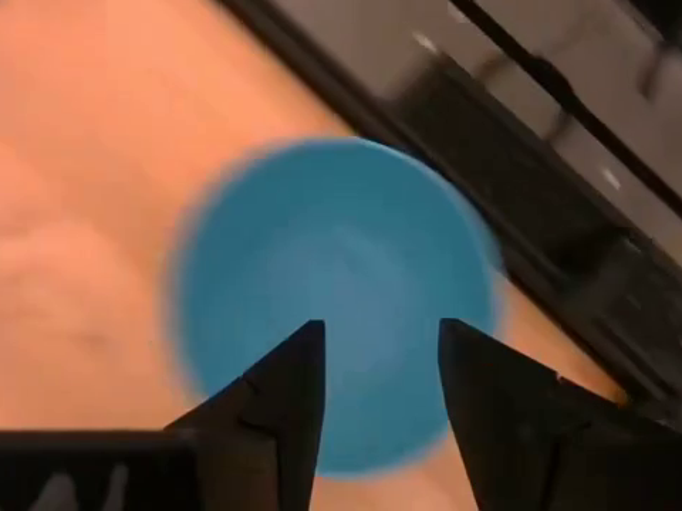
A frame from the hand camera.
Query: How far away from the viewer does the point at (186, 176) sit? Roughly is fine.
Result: Roughly 0.27 m from the viewpoint.
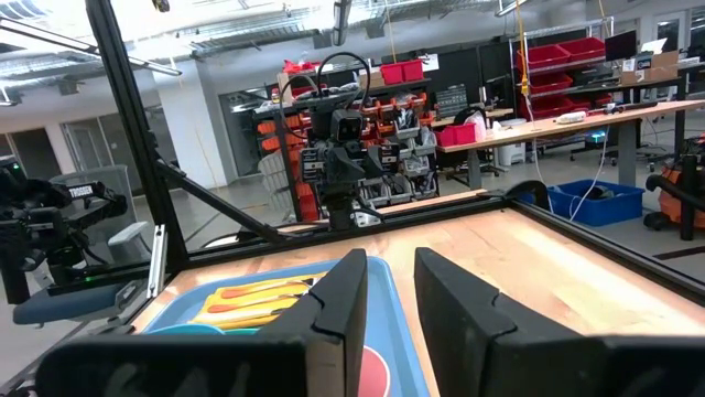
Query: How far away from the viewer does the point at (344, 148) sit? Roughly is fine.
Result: Roughly 0.61 m from the viewpoint.
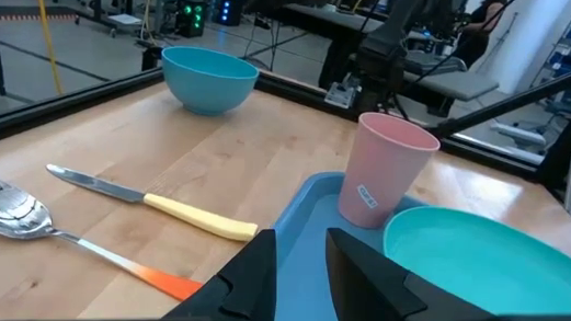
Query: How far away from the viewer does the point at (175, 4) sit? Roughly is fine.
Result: Roughly 3.83 m from the viewpoint.
